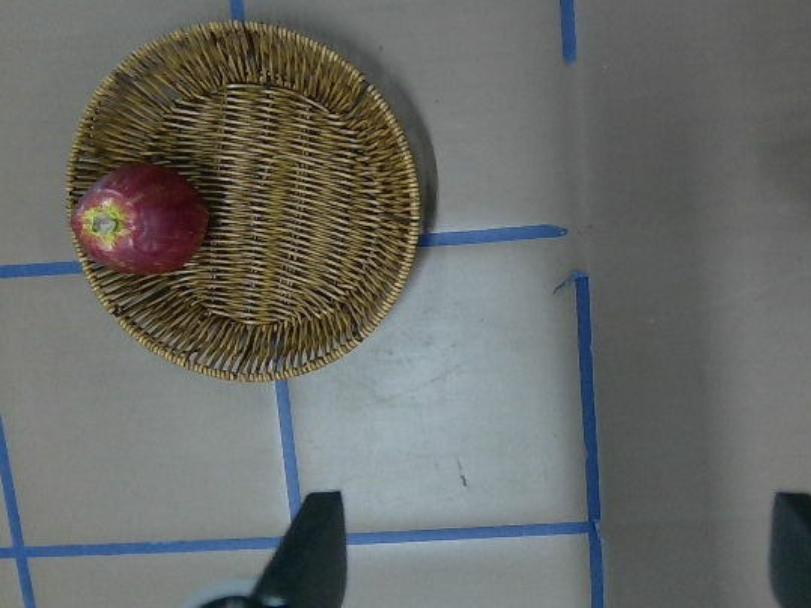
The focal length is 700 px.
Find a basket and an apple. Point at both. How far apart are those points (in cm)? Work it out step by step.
Basket: pixel (292, 148), depth ≈ 51.6 cm
Apple: pixel (139, 221), depth ≈ 45.3 cm
Gap in the image plane ≈ 10.1 cm
Depth gap = 51.6 − 45.3 = 6.3 cm
Distance = √(gap in the image plane² + depth gap²) = √(10.1² + 6.3²) = 11.9 cm
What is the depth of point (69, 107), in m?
0.522
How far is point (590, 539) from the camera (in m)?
0.568
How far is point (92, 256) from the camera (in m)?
0.467
